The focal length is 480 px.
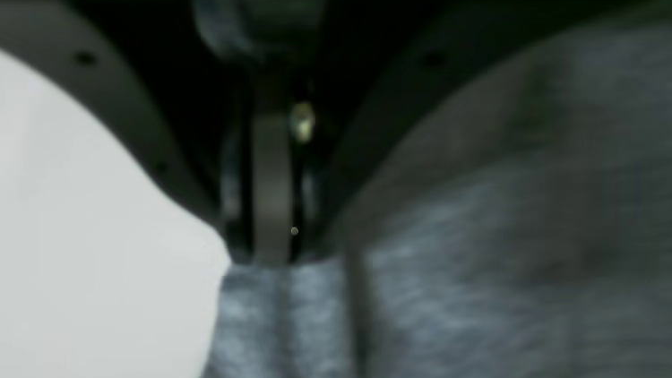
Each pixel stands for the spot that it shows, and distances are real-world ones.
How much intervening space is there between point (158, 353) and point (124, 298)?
0.015m

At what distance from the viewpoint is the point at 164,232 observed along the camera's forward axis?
10.8 cm

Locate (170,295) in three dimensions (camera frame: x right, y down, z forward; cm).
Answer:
(-3.8, 2.5, 10.7)

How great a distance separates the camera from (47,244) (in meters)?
0.097

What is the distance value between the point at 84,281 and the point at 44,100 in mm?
42

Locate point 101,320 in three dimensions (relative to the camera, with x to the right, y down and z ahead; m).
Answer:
(-0.052, 0.029, 0.100)

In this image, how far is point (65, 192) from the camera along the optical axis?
99 mm

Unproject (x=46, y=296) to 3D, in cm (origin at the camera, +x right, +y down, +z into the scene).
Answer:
(-6.2, 2.3, 9.5)

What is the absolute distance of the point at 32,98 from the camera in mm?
99

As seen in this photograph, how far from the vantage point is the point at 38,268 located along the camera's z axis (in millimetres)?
95

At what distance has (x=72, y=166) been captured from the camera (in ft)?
0.330

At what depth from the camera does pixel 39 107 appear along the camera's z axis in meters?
0.099

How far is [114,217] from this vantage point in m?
0.103

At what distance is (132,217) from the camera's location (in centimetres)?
10.5
